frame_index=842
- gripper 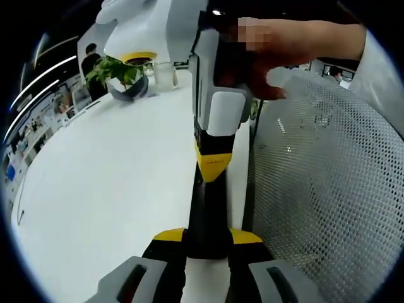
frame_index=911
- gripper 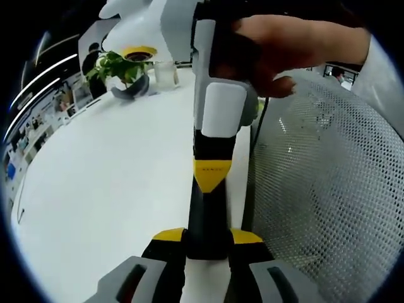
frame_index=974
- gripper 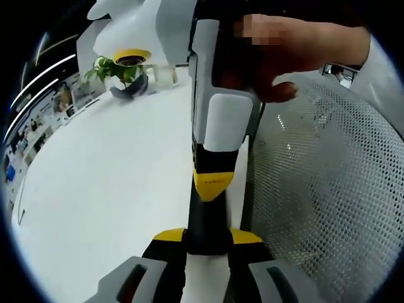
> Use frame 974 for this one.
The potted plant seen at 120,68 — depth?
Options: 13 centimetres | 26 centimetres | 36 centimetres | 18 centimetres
36 centimetres
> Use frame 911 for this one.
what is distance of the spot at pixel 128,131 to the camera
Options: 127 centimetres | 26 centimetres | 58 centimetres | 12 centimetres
26 centimetres
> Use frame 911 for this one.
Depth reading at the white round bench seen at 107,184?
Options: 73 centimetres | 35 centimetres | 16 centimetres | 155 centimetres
16 centimetres
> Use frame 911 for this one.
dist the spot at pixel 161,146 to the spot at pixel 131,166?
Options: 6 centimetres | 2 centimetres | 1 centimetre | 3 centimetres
6 centimetres
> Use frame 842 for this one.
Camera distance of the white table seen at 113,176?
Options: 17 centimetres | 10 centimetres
17 centimetres
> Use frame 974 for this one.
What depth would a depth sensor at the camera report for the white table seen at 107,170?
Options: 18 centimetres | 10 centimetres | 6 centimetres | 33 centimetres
18 centimetres
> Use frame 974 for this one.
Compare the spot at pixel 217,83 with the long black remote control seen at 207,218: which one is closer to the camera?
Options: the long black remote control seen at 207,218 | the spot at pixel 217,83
the spot at pixel 217,83
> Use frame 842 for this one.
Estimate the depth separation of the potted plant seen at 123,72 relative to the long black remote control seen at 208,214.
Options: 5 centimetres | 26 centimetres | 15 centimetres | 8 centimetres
26 centimetres
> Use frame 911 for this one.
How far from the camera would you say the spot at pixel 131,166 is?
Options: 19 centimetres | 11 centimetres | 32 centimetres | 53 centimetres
19 centimetres
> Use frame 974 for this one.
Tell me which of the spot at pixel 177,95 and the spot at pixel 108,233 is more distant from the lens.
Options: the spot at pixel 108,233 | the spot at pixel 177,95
the spot at pixel 177,95
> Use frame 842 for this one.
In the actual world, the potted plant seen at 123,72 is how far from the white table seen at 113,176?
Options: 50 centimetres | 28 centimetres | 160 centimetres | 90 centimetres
50 centimetres
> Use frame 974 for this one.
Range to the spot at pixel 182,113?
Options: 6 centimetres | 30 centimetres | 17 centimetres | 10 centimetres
30 centimetres
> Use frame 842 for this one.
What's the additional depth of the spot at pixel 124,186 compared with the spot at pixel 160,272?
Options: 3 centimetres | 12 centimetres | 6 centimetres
12 centimetres
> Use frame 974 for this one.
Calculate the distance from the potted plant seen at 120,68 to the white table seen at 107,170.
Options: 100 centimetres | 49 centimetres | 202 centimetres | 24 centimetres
49 centimetres
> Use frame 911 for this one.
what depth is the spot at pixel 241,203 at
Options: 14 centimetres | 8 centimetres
14 centimetres
